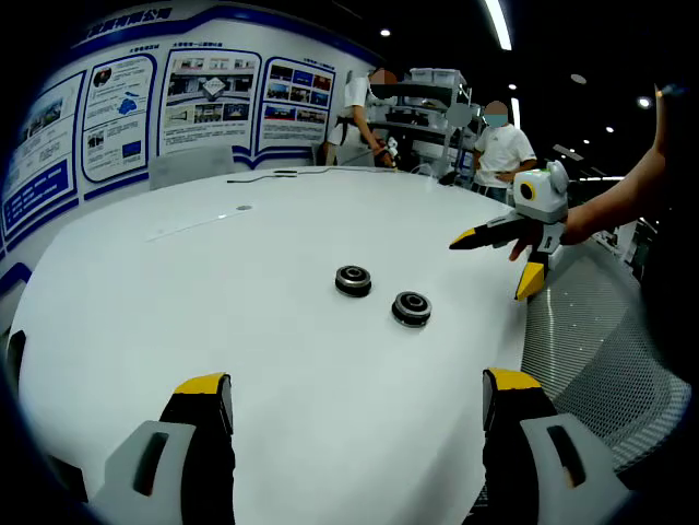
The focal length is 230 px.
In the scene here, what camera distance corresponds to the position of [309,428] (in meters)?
0.132

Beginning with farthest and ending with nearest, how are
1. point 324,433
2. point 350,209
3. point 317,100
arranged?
1. point 317,100
2. point 350,209
3. point 324,433

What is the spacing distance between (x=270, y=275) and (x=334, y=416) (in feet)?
0.642

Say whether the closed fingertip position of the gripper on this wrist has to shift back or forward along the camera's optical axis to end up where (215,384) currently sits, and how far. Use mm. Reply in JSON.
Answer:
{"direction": "back", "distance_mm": 34}

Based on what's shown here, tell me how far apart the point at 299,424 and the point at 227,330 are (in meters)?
0.115

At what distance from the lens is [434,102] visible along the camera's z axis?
244.2 cm

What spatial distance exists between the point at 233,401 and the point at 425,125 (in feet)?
8.520

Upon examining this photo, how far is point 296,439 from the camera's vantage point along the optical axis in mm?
123

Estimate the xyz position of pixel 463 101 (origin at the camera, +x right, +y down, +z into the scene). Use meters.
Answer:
(1.286, -1.954, 1.969)

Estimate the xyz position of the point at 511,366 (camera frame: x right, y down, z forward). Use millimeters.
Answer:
(170, 107, 190)

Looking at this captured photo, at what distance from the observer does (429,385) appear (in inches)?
6.86

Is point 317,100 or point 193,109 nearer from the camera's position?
point 193,109

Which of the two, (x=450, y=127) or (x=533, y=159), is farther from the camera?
(x=450, y=127)

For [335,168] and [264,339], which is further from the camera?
[335,168]

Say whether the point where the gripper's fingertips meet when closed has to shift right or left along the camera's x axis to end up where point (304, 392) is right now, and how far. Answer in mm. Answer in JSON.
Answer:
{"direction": "left", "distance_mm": 42}

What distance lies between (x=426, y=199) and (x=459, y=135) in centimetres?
238.7

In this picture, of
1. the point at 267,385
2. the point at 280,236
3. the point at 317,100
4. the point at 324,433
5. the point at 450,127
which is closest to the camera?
the point at 324,433

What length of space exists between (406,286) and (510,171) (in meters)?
1.844

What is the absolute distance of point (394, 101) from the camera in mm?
2427

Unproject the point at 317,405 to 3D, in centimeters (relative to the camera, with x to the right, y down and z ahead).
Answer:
(-2.7, 10.2, 15.0)

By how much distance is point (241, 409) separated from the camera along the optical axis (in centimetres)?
13.3

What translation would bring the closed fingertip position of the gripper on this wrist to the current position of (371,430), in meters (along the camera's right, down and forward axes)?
(0.009, 0.058, 0.021)

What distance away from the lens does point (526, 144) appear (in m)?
1.238

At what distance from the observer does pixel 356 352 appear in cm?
19.9

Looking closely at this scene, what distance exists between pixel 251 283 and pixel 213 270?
0.222 feet

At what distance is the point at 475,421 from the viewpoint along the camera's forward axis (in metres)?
0.140

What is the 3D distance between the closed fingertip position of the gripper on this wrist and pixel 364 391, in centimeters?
6.4
